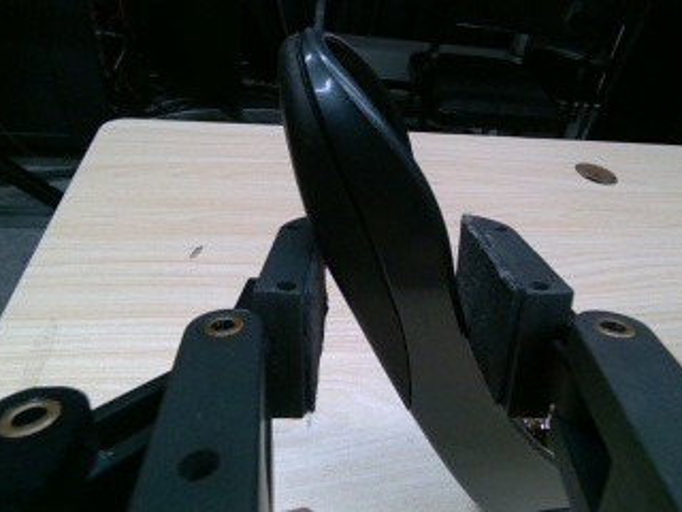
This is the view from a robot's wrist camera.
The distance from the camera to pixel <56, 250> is 344 millimeters.
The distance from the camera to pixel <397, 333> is 98 millimeters.
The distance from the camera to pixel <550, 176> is 515 millimeters.
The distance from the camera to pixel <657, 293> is 380 millimeters.
